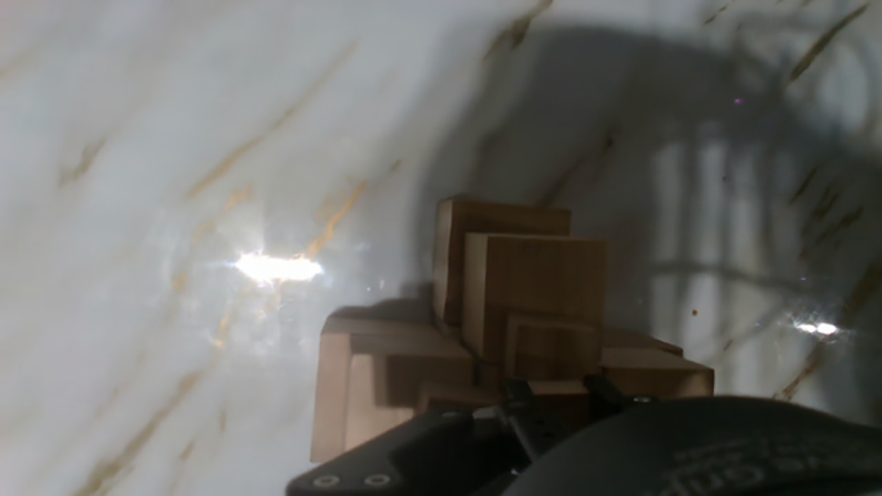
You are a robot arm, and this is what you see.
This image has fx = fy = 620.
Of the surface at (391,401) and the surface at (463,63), the surface at (391,401) is higher.
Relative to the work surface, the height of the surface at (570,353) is 0.13 metres.
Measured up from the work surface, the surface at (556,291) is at 0.11 metres.
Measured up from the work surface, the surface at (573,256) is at 0.11 metres.
